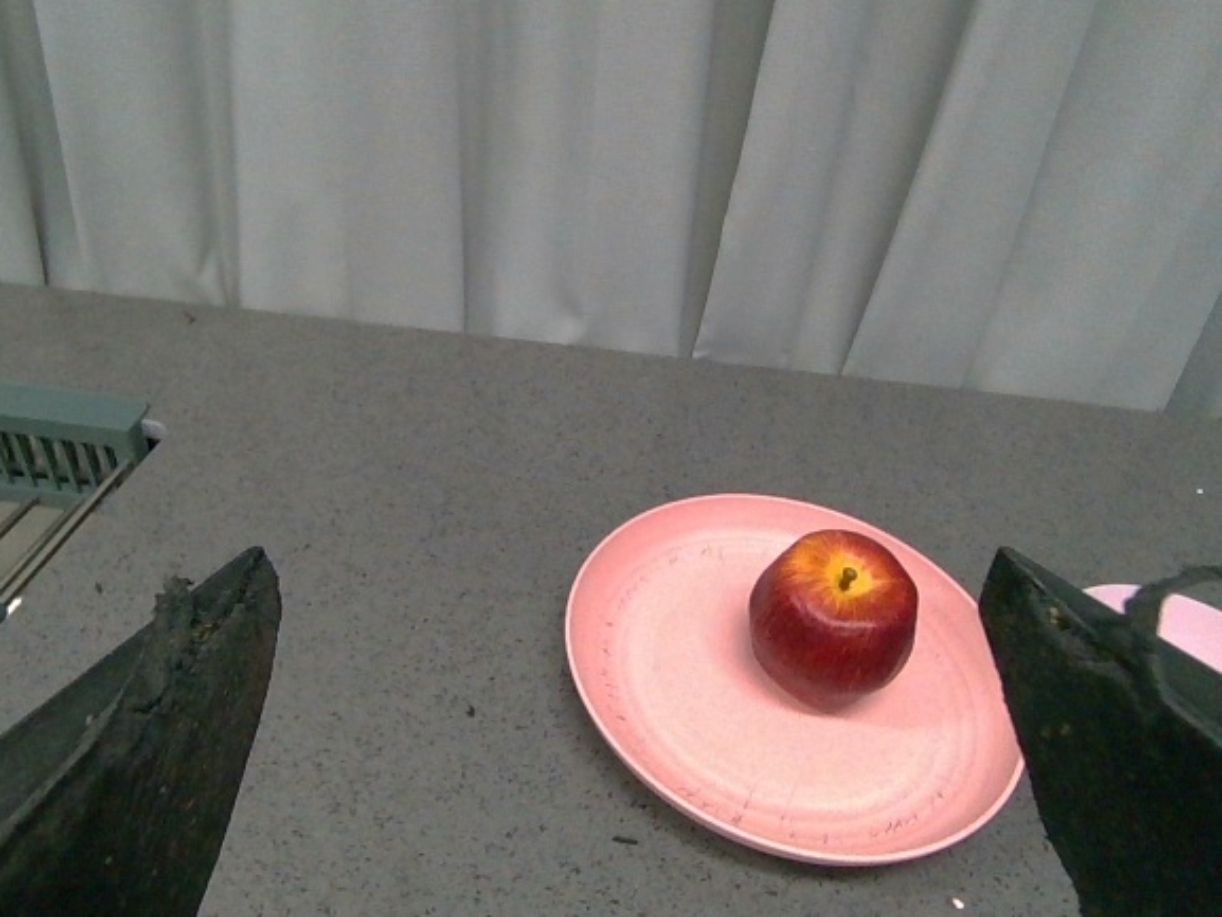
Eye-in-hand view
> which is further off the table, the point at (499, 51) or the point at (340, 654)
The point at (499, 51)
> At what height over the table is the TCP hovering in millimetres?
Around 278 millimetres
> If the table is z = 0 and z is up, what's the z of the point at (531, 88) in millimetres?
Around 212 millimetres
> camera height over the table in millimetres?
Around 349 millimetres
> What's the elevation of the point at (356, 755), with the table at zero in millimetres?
Around 0 millimetres
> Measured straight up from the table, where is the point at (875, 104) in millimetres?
Around 222 millimetres
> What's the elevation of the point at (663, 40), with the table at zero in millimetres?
Around 254 millimetres
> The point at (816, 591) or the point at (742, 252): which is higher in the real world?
The point at (742, 252)
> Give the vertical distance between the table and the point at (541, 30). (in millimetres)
Around 253 millimetres
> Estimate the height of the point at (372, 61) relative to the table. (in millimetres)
Around 222 millimetres
